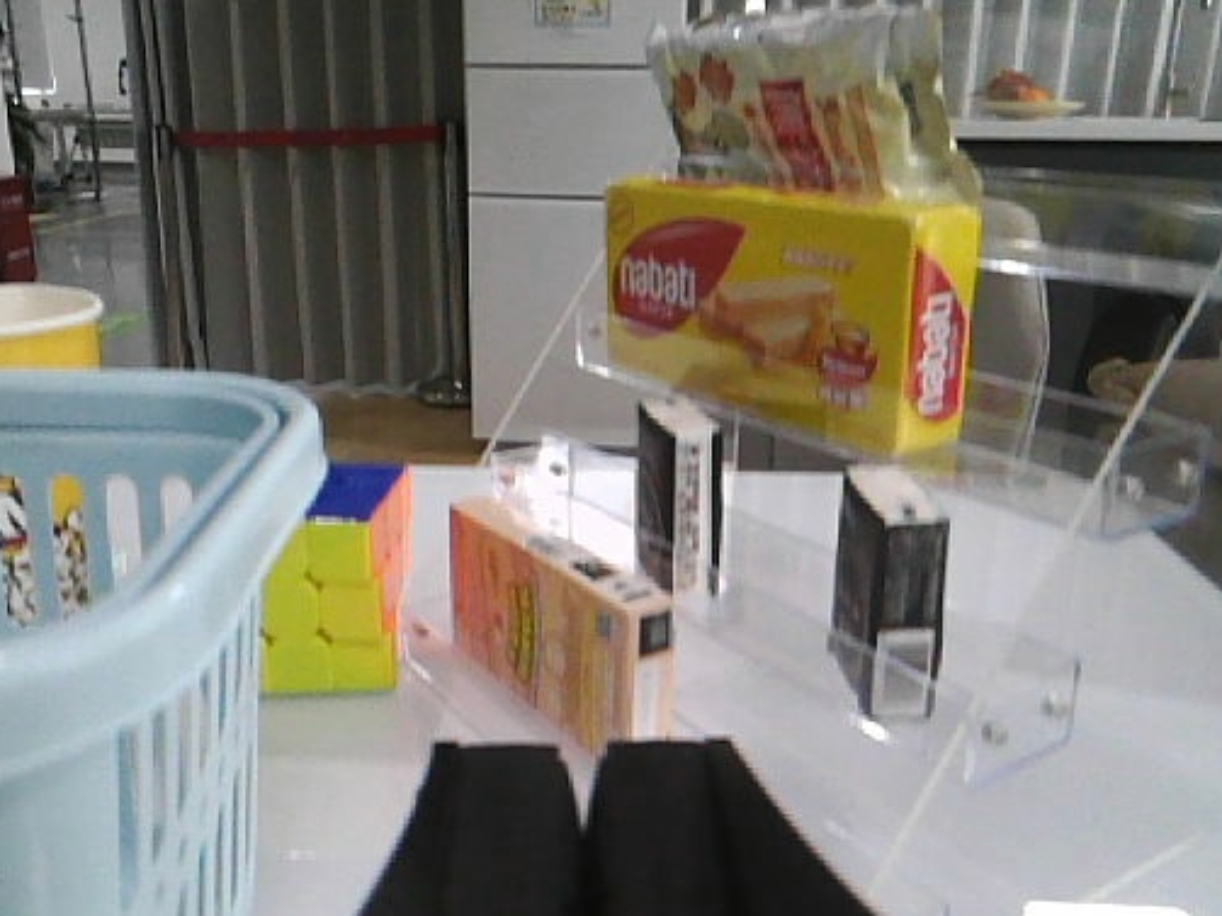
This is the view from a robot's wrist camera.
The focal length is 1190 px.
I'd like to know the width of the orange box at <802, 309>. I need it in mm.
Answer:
It's about 95 millimetres across.
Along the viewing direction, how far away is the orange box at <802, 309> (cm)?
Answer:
49.0 centimetres.
